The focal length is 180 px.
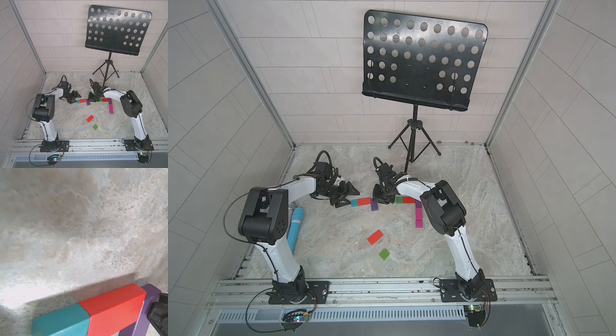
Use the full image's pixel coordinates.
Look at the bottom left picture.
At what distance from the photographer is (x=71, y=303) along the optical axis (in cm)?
11.6

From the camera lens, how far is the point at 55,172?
0.08 metres

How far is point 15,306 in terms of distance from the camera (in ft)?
0.30

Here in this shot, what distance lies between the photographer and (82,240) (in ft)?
0.33

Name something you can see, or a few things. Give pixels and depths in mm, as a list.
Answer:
- teal block (64, 332): 99 mm

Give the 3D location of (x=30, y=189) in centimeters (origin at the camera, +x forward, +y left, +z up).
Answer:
(7.6, 2.0, 2.3)

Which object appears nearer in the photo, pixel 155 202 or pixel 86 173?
pixel 86 173

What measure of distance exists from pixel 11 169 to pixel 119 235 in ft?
0.23

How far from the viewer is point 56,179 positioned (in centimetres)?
8.0

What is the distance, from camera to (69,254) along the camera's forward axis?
100mm

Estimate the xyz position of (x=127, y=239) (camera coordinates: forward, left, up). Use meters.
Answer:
(0.125, -0.031, 0.008)

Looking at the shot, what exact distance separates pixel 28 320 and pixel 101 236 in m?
0.06

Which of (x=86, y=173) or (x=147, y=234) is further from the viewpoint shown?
(x=147, y=234)

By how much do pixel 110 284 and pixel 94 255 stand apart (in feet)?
0.11

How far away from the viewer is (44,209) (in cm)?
8.2

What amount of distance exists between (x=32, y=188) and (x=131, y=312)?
11.0cm

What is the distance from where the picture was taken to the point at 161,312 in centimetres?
16.0

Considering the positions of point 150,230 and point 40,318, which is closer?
point 40,318
